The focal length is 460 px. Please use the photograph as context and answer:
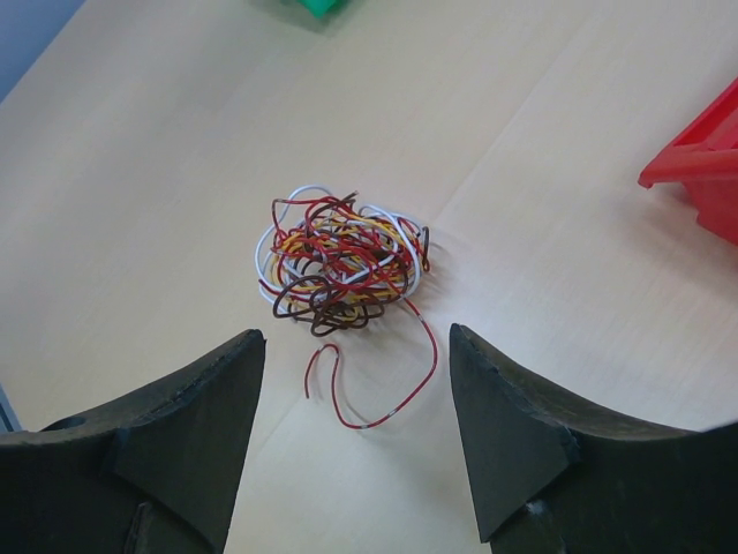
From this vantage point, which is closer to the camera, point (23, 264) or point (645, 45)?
point (645, 45)

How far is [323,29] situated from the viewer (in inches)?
12.96

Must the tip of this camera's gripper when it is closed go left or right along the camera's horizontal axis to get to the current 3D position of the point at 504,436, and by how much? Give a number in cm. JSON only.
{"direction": "right", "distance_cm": 3.1}

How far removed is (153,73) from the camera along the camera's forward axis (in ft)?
1.28

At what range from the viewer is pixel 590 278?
206mm

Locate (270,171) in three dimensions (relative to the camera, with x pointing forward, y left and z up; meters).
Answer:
(0.302, 0.067, 0.072)

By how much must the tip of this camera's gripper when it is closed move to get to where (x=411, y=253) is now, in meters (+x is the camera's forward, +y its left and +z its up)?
(0.062, -0.024, 0.032)

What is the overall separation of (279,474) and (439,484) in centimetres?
8.2

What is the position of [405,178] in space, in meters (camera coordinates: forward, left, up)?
(0.261, -0.019, 0.058)

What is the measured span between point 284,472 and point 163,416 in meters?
0.17

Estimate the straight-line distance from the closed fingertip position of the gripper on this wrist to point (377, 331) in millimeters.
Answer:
88

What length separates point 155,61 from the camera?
397mm

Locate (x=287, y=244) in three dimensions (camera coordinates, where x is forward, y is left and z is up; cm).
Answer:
(20.7, 3.8, 1.6)

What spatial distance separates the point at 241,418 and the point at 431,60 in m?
0.25

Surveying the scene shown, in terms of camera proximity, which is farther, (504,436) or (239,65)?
(239,65)

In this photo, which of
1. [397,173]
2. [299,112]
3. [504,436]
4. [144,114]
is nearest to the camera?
[504,436]

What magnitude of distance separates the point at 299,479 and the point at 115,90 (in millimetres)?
377

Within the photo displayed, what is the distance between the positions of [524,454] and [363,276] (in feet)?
0.43

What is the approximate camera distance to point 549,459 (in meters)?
0.07

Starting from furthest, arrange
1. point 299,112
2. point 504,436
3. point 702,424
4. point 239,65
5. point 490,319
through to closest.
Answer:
1. point 239,65
2. point 299,112
3. point 490,319
4. point 702,424
5. point 504,436

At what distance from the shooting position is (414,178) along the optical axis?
258mm

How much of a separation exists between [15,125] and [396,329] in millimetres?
466

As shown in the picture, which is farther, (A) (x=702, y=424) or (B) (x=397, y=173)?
(B) (x=397, y=173)

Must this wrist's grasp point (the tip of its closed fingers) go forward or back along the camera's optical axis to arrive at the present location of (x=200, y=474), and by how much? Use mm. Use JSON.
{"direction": "back", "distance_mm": 55}

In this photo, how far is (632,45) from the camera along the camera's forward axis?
0.775 feet

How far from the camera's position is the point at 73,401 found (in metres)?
0.30

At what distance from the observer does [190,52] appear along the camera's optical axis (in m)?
0.38
